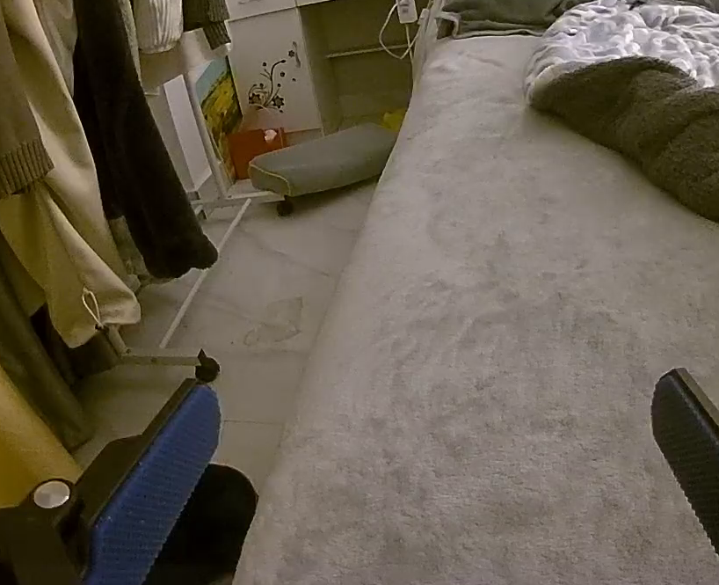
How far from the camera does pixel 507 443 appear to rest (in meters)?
0.29

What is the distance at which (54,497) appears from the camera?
0.242 feet

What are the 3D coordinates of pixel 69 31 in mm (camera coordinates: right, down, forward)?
(-435, -354, 633)

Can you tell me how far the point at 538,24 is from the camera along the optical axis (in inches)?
43.78

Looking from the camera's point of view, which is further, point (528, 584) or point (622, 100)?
point (622, 100)

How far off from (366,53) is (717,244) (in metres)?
1.70

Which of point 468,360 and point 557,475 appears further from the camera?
point 468,360

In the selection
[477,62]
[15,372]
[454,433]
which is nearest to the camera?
[454,433]

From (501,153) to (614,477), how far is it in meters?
0.44

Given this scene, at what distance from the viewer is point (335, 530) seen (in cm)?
27.0

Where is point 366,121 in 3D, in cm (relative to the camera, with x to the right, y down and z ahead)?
(2.0, -63.5, 195.1)

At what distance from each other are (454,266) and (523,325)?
9.7cm

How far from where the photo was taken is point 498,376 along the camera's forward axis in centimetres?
33.1

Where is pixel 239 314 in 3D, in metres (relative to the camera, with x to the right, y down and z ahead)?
(-0.273, 0.053, 1.210)

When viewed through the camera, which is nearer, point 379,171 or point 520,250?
point 520,250

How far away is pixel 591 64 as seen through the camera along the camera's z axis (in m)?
0.56

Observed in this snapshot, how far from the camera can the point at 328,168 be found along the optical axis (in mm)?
1534

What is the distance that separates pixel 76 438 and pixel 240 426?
348mm

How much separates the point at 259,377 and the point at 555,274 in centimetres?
74.5

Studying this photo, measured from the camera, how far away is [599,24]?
916mm

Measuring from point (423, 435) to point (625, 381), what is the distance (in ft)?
0.42

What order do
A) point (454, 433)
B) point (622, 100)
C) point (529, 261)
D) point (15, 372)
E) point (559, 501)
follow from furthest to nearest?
point (15, 372) > point (622, 100) > point (529, 261) > point (454, 433) > point (559, 501)

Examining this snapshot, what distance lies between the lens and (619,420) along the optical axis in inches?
10.97
